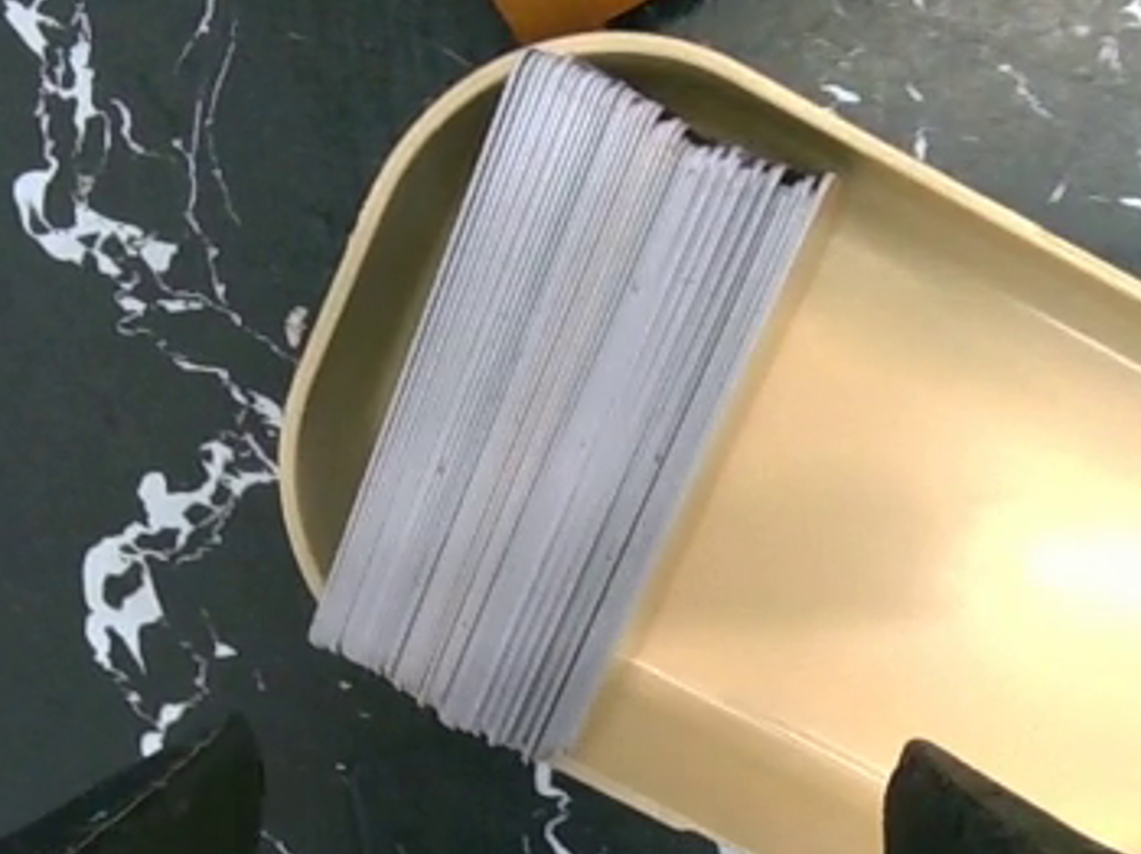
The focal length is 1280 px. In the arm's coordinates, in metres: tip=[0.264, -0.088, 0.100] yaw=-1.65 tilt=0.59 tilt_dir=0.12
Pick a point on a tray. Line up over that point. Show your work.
Tray: pixel (1022, 519)
Spot straight below the gripper: (596, 679)
Offset right in the image ≈ 0.065 m
Offset up in the image ≈ 0.011 m
Image right, in the arm's axes = (cos(yaw), sin(yaw)) = (cos(-1.65), sin(-1.65)) = (-0.079, -0.997)
Image up, in the arm's axes = (-sin(yaw), cos(yaw)) = (0.997, -0.079)
Move = offset right × image right + offset up × image up = 0.065 × (-0.079, -0.997) + 0.011 × (0.997, -0.079) = (0.006, -0.066) m
Goal = tip + move = (0.264, -0.088) + (0.006, -0.066) = (0.270, -0.154) m
Length of the move = √(0.006² + (-0.066)²) = 0.066 m
Lined up before the move (within 0.02 m)? 0.066 ≥ 0.02, so no
